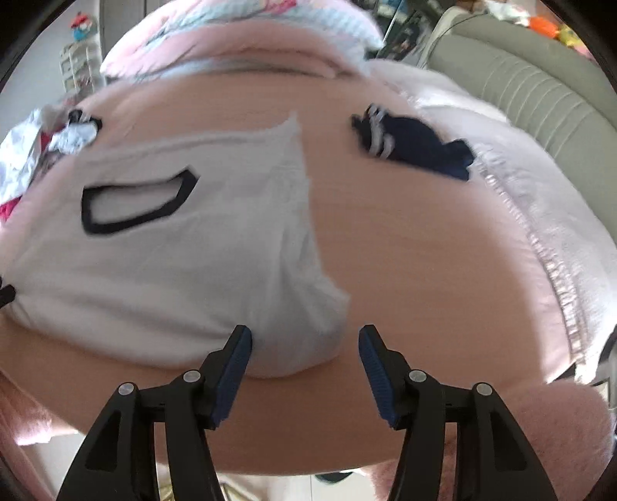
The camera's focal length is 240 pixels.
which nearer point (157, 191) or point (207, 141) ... point (157, 191)
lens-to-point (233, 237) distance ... 17.1 cm
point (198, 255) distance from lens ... 16.3 cm
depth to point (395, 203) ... 22.9 cm
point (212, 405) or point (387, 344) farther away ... point (387, 344)
